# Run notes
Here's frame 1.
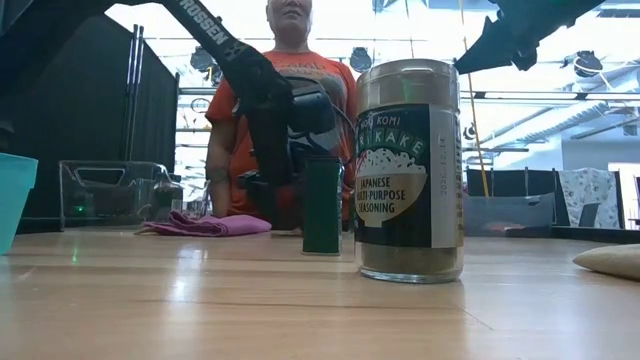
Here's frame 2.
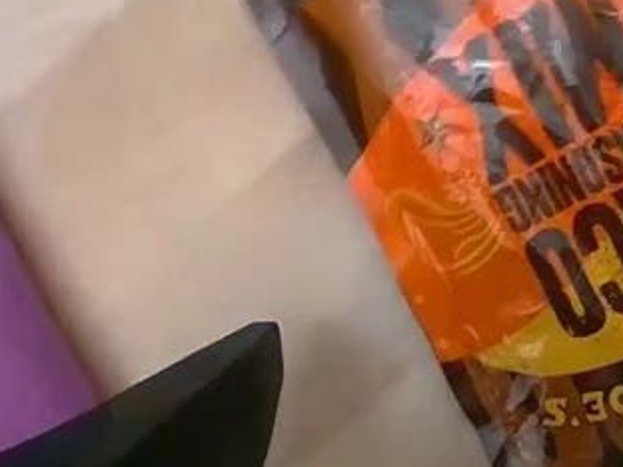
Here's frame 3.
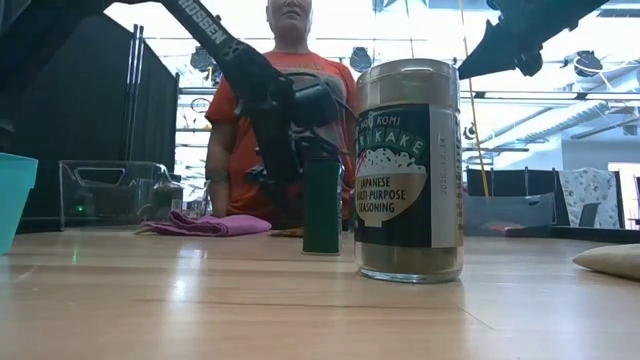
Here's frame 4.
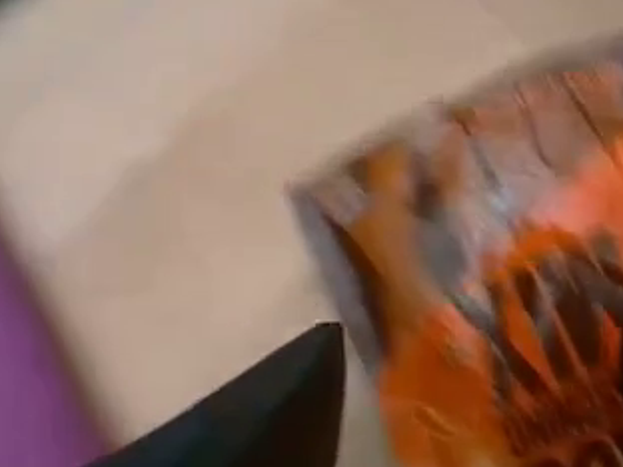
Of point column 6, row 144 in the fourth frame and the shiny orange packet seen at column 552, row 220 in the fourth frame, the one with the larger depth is point column 6, row 144 in the fourth frame.
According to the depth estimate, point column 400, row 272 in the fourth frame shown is eleven centimetres from the camera.
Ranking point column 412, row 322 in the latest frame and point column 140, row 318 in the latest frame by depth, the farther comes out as point column 140, row 318 in the latest frame.
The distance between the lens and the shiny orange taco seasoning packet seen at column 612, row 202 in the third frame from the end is nine centimetres.
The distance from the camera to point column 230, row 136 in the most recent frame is sixteen centimetres.
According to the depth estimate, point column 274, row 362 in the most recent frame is nine centimetres from the camera.
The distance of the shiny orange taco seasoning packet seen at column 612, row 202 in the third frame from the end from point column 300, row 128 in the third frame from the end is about five centimetres.
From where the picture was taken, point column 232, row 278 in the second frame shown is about twelve centimetres away.
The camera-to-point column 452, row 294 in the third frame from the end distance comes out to ten centimetres.
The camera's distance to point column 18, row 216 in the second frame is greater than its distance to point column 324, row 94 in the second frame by two centimetres.
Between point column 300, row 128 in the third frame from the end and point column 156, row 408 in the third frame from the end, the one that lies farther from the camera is point column 300, row 128 in the third frame from the end.
